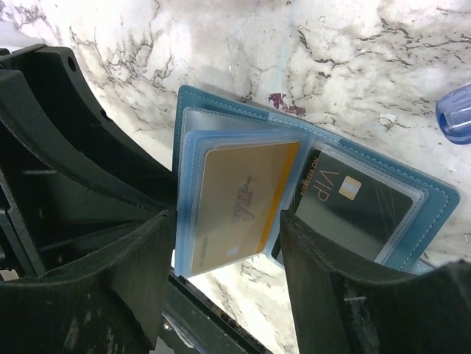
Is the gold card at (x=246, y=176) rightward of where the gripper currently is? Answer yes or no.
yes
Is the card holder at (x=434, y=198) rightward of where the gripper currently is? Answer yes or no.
yes
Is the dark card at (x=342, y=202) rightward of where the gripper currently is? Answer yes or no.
yes
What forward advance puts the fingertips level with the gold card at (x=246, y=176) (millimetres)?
I'd say 16mm.
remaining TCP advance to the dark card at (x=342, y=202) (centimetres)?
0.6cm forward.
